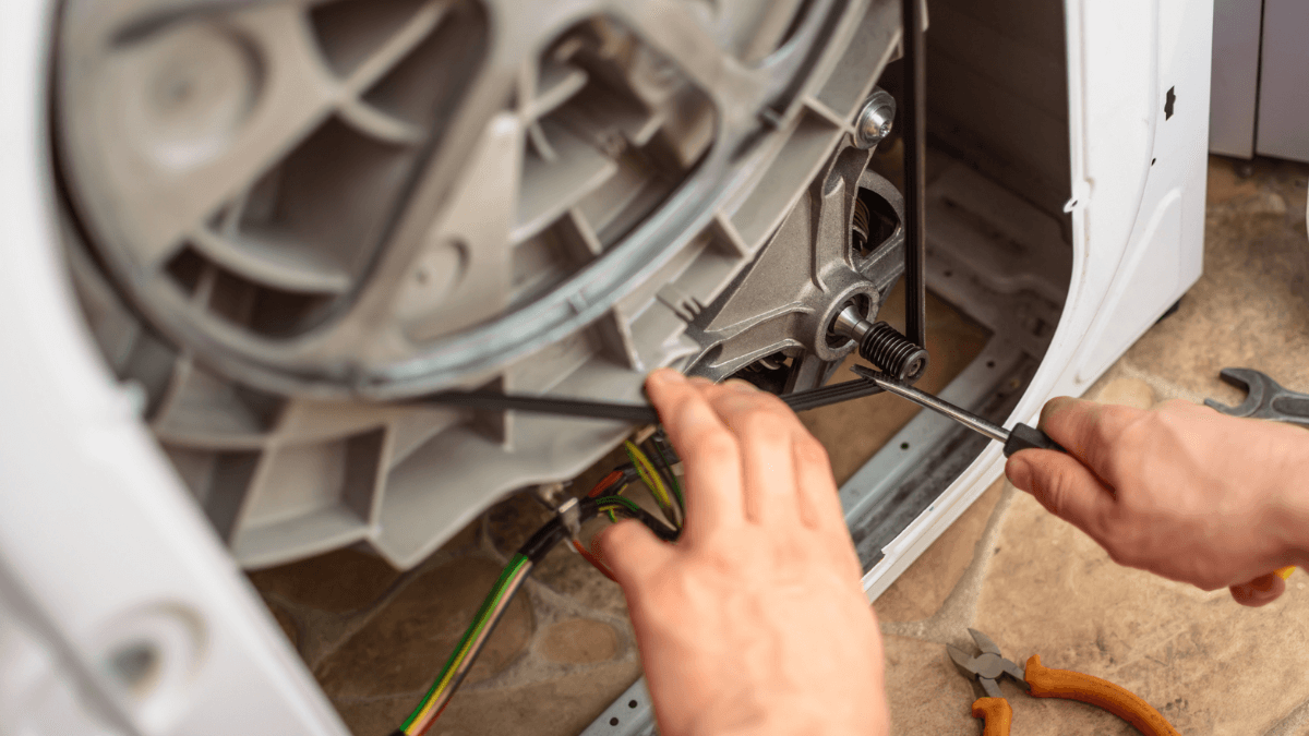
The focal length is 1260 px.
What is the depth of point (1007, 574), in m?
0.770
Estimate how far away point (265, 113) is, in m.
0.396
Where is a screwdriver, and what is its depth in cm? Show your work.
Pixel: (961, 415)
Edge pixels: (851, 369), (1066, 451)
Apparent size = √((1066 - 851)² + (451 - 369)²) = 230 px
Real size ≈ 11.3 cm
Distance from the camera = focal length · real size / apparent size = 1260 · 11.3 / 230 = 61.9 cm
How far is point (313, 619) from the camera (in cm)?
76.6
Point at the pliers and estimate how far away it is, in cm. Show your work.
Pixel: (1045, 689)
Edge pixels: (950, 658), (1176, 731)
Apparent size = √((1176 - 950)² + (731 - 658)²) = 237 px
Real size ≈ 13.3 cm
Distance from the camera = focal length · real size / apparent size = 1260 · 13.3 / 237 = 70.7 cm
